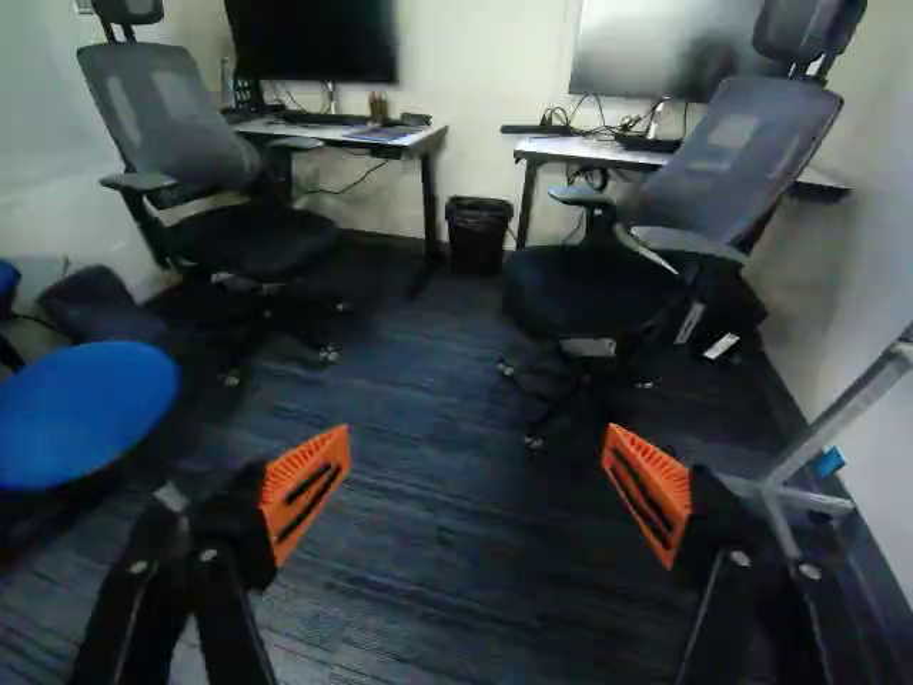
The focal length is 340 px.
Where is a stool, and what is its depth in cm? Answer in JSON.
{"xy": [86, 414], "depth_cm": 55.6}
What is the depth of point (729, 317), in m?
1.48
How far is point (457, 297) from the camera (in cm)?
190.0
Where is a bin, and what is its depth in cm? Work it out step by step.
Location: (480, 237)
Endpoints: (475, 274), (480, 197)
Size in the image = sqrt((480 - 475)^2 + (274 - 197)^2) = 77 px
Real size: about 43.0 cm
Depth = focal length * real size / size in the image = 340 * 43.0 / 77 = 189.9 cm
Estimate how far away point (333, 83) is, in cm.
175.6
